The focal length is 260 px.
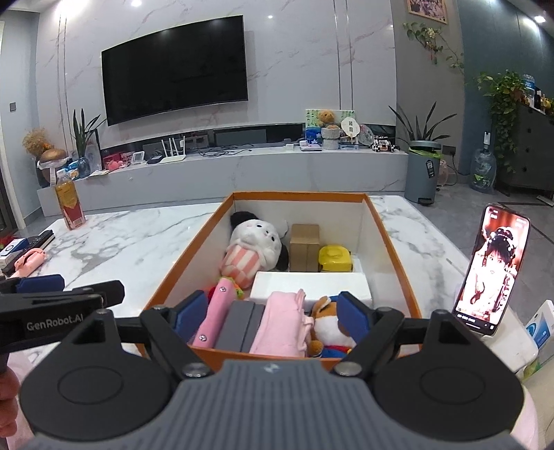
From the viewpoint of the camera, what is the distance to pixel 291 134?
198.1 cm

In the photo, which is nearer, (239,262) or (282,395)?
(282,395)

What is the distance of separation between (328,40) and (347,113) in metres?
0.617

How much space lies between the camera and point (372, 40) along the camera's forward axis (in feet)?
4.985

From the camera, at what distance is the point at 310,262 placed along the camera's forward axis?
1.263 feet

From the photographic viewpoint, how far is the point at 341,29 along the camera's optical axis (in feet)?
4.897

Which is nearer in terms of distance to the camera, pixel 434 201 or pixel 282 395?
pixel 282 395

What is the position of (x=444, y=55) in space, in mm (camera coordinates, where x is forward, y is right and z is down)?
(1479, 1493, -1550)

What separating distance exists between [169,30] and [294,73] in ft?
3.449

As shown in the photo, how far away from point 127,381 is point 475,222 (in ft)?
6.249

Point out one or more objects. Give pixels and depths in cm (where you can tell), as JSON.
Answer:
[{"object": "pink tube", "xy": [216, 315], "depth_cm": 23.3}, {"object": "fox plush", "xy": [329, 322], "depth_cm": 24.0}, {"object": "white box", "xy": [309, 287]}, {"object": "orange-rimmed box", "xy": [297, 195], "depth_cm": 40.1}, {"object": "yellow case", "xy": [334, 260], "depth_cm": 39.5}, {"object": "lit phone", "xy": [491, 273], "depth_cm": 23.3}]

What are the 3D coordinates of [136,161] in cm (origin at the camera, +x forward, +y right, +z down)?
(195.7, -117.7, -61.6)

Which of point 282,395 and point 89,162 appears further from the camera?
point 89,162

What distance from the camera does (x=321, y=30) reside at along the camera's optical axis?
1509mm

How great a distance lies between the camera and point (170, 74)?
159.7 centimetres

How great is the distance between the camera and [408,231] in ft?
1.678

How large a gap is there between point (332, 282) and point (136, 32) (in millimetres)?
2391

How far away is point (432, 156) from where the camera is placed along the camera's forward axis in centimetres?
145.3
